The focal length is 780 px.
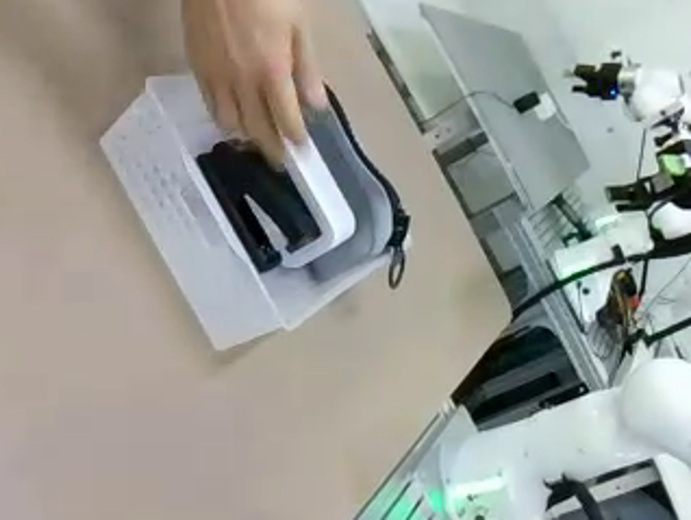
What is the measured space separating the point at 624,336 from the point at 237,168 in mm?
2111

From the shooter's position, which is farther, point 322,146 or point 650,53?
point 650,53

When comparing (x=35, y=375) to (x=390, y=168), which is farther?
(x=390, y=168)

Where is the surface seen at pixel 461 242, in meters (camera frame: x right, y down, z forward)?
(0.175, -0.028, 1.173)

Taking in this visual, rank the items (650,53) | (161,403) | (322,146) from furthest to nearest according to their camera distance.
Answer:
(650,53)
(322,146)
(161,403)

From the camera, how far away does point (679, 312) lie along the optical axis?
318.7 cm

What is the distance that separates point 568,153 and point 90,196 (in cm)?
248.4

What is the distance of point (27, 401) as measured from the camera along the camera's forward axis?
441 millimetres

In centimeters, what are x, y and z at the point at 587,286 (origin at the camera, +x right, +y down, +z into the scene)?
(72.1, 6.5, 226.4)

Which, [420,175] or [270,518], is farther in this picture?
[420,175]

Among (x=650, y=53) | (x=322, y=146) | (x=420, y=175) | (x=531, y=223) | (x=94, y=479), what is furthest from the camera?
(x=650, y=53)

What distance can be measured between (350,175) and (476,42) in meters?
1.82

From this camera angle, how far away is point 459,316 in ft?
3.41

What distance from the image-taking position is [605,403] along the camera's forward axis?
3.316 ft

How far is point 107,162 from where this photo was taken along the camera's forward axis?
602 mm

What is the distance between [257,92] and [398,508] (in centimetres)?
61.4

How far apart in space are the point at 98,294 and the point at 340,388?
0.28 m

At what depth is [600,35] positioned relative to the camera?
3.22m

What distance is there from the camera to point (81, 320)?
507 millimetres

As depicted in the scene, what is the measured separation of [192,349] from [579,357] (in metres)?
1.80

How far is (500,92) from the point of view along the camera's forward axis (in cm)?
235.8

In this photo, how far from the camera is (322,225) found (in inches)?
27.87

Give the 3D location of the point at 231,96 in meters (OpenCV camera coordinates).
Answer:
(-0.086, -0.127, 0.593)
